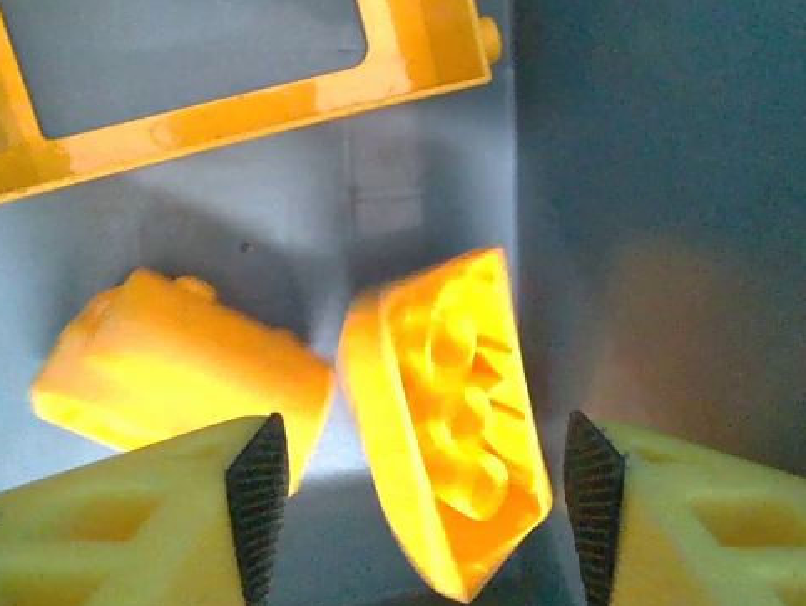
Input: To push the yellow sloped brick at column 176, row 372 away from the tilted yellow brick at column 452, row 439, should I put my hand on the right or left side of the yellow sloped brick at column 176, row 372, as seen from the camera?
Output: right
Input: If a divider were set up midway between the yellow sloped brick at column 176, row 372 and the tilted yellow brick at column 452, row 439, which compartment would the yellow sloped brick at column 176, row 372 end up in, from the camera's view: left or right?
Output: left
